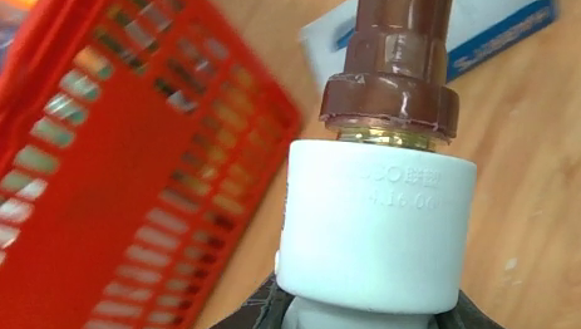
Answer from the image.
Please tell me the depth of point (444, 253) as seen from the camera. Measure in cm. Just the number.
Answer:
9.6
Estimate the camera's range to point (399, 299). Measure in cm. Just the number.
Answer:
9.2
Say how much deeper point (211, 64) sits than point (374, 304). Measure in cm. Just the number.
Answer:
30.6
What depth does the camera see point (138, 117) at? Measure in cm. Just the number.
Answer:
36.9
